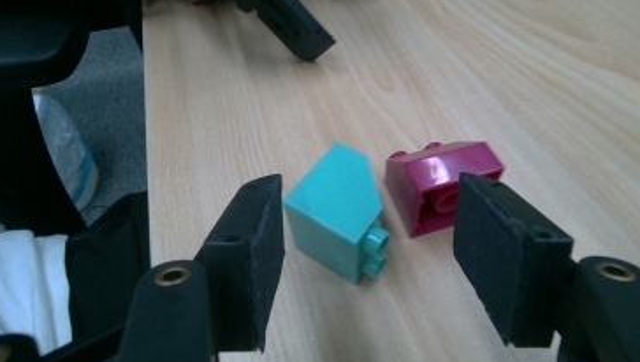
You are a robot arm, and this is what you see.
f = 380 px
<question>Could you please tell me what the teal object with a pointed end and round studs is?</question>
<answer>It is a plastic toy building block.</answer>
<question>Determine whether the spot at (322, 341) is located at a distance greater than 20 cm from the camera. Return a boolean.</question>
<answer>False</answer>
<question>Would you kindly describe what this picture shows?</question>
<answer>Two plastic toy blocks, one teal and one magenta, lie on a light wood-grain table between the black fingers of a gripper.</answer>
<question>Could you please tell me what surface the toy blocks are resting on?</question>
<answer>A light wooden tabletop</answer>
<question>The teal block at (334, 209) is how far from the spot at (236, 160)? Reply in plain English.</question>
<answer>Straight-line distance, the spot at (236, 160) to the teal block at (334, 209): 7.5 cm.</answer>
<question>Could you figure out which of the teal block at (334, 209) and the spot at (567, 122) is farther away? Use a full sentence.</question>
<answer>Measured from the camera, the farther of the teal block at (334, 209) and the spot at (567, 122) is the spot at (567, 122).</answer>
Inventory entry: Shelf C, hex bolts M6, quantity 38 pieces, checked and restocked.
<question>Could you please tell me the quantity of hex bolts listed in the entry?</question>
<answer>The entry lists 38 pieces.</answer>
<question>Of the two, the spot at (132, 178) and the spot at (463, 354), which one is farther back? Use a full sentence.</question>
<answer>When the spot at (132, 178) and the spot at (463, 354) are compared by camera distance, the farther is the spot at (132, 178).</answer>
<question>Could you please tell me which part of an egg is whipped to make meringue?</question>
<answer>The egg white</answer>
